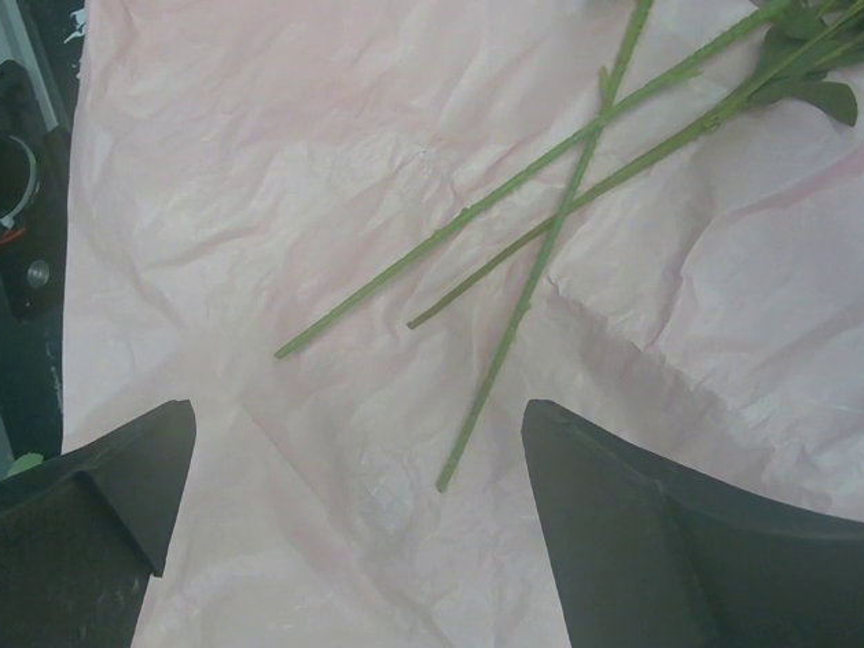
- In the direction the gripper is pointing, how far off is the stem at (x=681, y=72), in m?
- Approx. 0.205 m
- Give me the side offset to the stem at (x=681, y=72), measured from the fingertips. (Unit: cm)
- Right 16.2 cm
